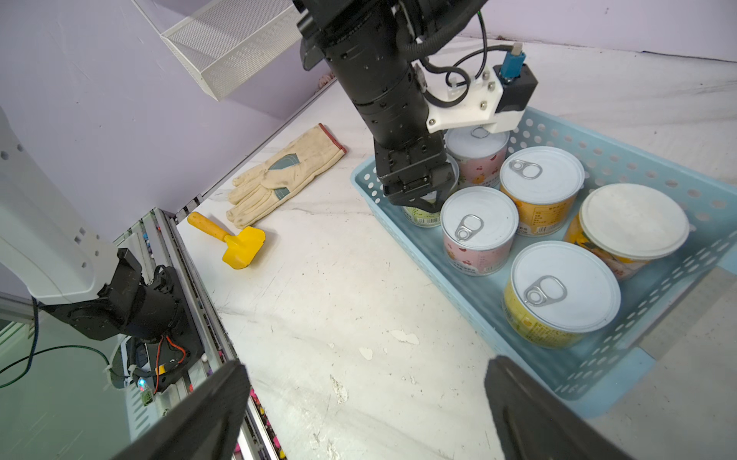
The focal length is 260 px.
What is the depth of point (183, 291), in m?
0.437
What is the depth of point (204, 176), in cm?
64.4
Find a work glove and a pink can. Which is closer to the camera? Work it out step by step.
Work glove: at (272, 181), depth ~ 49.1 cm
Pink can: at (480, 217), depth ~ 27.1 cm
Compare the depths: 27.1 < 49.1
Answer: pink can
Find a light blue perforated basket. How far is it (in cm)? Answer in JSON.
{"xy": [610, 366], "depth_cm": 17.1}
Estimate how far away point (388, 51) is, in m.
0.179
